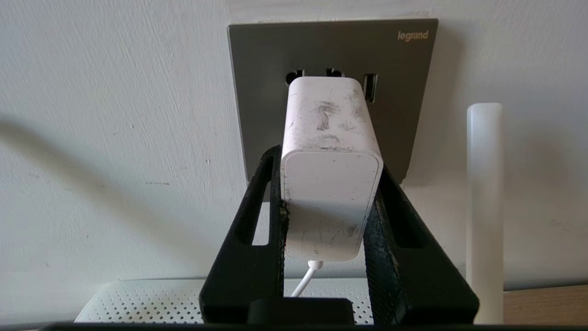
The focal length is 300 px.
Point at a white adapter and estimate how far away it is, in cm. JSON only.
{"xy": [331, 164], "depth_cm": 8.8}
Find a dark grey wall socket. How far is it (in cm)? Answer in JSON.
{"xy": [376, 52], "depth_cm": 12.6}
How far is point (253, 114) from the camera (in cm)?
13.7
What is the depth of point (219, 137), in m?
0.15
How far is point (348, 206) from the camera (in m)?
0.10
